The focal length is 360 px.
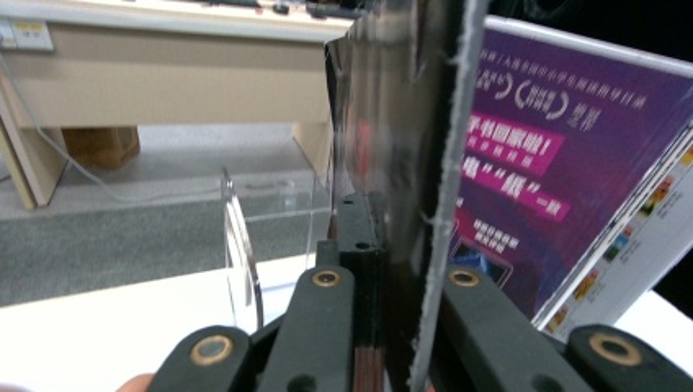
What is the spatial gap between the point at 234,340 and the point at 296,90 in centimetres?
152.9

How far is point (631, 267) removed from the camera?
218 mm

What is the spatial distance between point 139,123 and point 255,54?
1.677 ft

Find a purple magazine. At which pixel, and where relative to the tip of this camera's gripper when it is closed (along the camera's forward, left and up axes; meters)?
(540, 164), offset (0.080, -0.097, 0.025)

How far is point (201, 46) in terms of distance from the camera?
126.5cm

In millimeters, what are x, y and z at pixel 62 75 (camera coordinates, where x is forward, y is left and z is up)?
(1159, 932, 397)

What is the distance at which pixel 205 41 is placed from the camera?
1.260m

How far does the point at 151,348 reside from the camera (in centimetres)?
29.1

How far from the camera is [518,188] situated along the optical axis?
8.06 inches

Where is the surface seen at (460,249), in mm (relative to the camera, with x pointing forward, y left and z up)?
(241, -78, -36)

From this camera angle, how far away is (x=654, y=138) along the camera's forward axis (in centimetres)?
15.3

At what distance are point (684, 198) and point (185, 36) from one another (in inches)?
54.77

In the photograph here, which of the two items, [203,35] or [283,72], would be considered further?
[283,72]

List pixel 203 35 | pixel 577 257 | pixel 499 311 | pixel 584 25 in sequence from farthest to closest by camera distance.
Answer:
1. pixel 203 35
2. pixel 584 25
3. pixel 577 257
4. pixel 499 311

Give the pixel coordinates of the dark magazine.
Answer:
(396,123)

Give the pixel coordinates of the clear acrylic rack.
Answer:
(245, 245)

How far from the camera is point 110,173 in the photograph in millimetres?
1610

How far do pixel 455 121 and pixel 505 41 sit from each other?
0.183 meters

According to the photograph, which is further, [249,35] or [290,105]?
[290,105]

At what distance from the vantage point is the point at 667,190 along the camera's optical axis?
20.0 centimetres
